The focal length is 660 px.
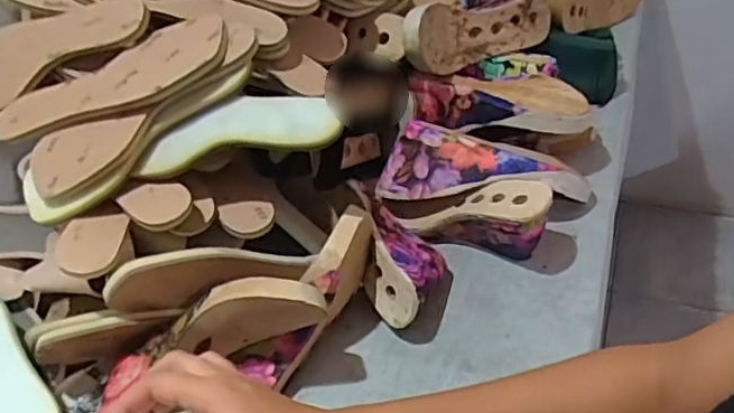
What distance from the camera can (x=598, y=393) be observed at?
367 millimetres

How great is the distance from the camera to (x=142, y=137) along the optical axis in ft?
2.081

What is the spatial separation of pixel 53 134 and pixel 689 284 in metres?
1.449

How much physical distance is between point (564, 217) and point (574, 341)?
171 millimetres

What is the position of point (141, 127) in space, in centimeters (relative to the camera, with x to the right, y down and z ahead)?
(-20.7, -7.4, 63.4)

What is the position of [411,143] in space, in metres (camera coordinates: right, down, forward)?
(0.052, -0.071, 0.742)

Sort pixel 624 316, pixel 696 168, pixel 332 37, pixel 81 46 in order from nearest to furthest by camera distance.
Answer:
1. pixel 81 46
2. pixel 332 37
3. pixel 624 316
4. pixel 696 168

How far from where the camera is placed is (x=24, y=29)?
0.720 metres

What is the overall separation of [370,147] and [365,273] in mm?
170

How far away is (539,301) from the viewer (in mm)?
688

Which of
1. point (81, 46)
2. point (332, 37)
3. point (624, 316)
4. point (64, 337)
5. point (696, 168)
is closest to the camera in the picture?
point (64, 337)

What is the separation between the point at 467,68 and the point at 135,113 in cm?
39.7

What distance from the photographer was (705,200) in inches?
70.97

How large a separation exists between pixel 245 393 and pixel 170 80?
34.9cm

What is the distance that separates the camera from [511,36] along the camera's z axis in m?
0.828

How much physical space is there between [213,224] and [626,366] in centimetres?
42.6

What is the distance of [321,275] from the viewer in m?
0.638

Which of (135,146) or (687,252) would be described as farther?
(687,252)

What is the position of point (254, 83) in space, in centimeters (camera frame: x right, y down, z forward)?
(-11.5, -12.8, 69.8)

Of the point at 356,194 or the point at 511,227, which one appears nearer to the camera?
the point at 511,227

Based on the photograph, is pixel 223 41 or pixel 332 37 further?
pixel 332 37

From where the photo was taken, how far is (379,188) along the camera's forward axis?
2.510 feet

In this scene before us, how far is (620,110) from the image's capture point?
89.0cm
